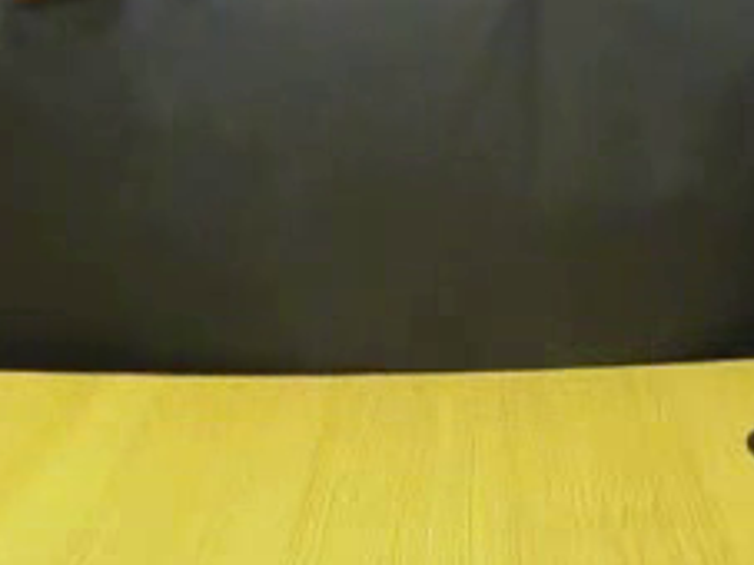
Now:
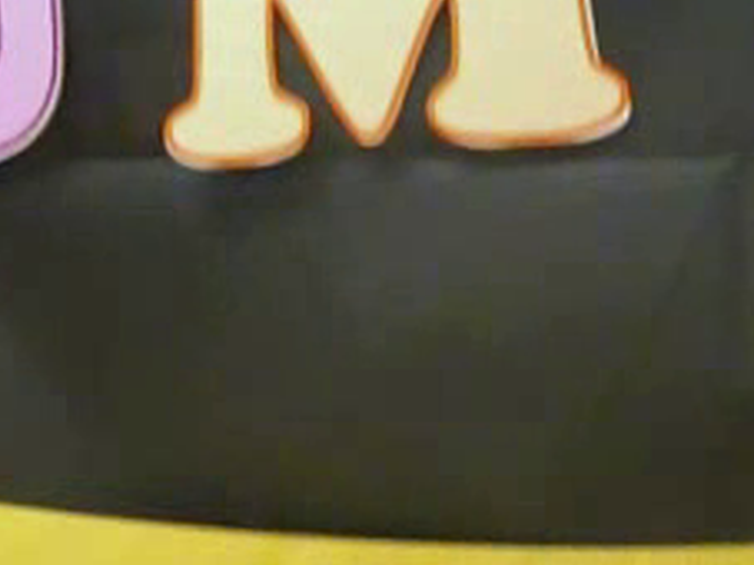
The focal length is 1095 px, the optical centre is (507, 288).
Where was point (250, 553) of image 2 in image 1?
[58, 396]
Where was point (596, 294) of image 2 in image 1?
[388, 113]
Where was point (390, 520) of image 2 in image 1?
[190, 350]
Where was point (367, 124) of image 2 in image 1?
out of view
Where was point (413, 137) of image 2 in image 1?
out of view
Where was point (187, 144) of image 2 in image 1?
out of view
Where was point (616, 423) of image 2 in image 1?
[410, 244]
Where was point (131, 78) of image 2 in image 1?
out of view
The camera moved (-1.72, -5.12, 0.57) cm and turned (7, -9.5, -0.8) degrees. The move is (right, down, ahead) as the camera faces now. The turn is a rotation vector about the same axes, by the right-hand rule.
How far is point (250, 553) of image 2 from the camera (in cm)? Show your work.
In image 1: (58, 396)
Lens distortion: too large to triangulate
Estimated depth ≈ 79.2 cm
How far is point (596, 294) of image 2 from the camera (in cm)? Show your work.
In image 1: (388, 113)
Lens distortion: too large to triangulate
Estimated depth ≈ 77.3 cm
